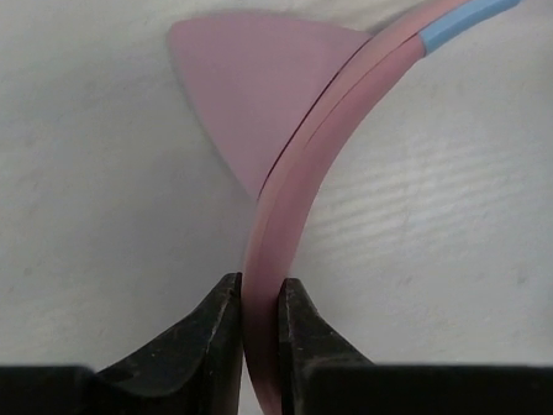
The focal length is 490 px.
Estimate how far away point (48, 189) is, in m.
0.141
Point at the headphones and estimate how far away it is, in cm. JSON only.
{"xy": [280, 87], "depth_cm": 12.5}
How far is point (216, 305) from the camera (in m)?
0.117
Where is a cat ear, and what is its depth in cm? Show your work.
Position in the image: (256, 71)
Edge pixels: (180, 22), (307, 112)
Apparent size = sqrt((307 - 180)^2 + (112 - 22)^2) = 156 px
Actual size ≈ 4.1 cm
Distance from the camera = focal length * actual size / apparent size = 490 * 4.1 / 156 = 12.9 cm
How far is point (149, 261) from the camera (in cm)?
15.0
